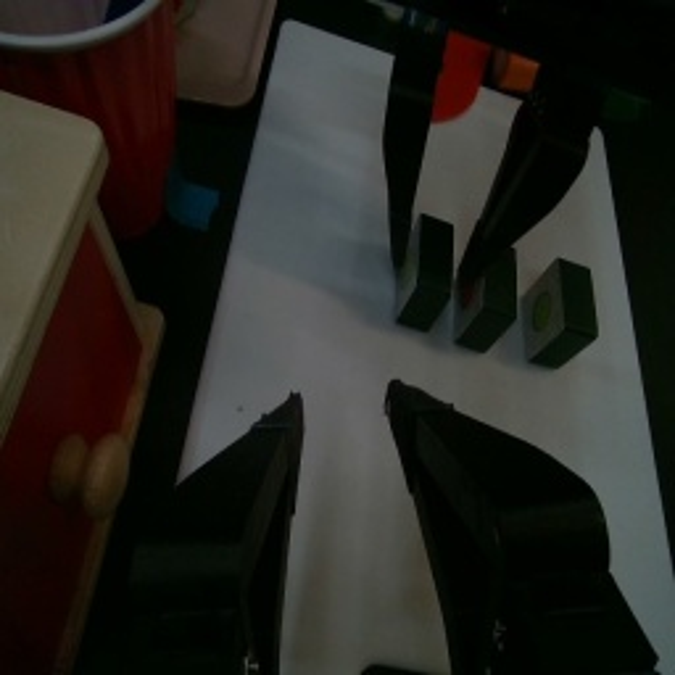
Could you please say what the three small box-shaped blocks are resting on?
On the white board.
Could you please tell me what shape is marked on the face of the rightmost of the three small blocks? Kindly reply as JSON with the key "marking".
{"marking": "a green circle"}
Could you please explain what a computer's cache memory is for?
Cache memory keeps frequently used data close to the processor so it can be reached more quickly.
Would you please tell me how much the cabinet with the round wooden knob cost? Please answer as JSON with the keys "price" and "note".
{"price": null, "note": "The photo doesn't show what it cost, so I can't tell."}
Tell me the distance between point [156, 217] and the white cutting board at [317, 291]. In m, please. Answer in a sentence.
My estimate is 0.093 meters.
Estimate depth: the white cutting board at [317, 291]. In m, please. Tell me briefly.
0.227 meters or so.
